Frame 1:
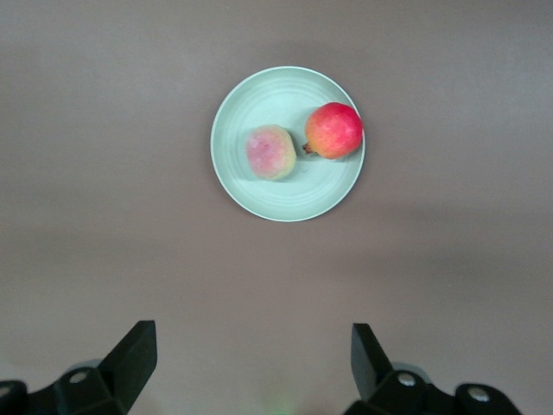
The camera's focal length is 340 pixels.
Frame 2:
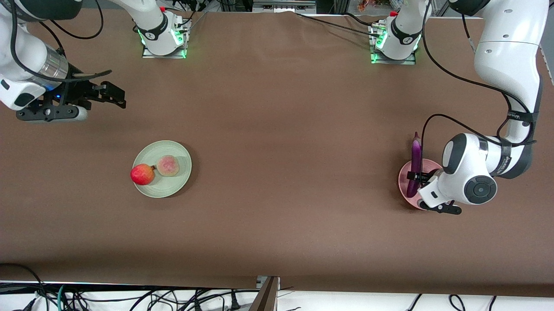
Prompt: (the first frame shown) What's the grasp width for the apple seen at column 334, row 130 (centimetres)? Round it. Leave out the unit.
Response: 8

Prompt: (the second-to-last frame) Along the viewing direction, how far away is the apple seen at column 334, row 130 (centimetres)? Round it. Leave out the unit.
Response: 44

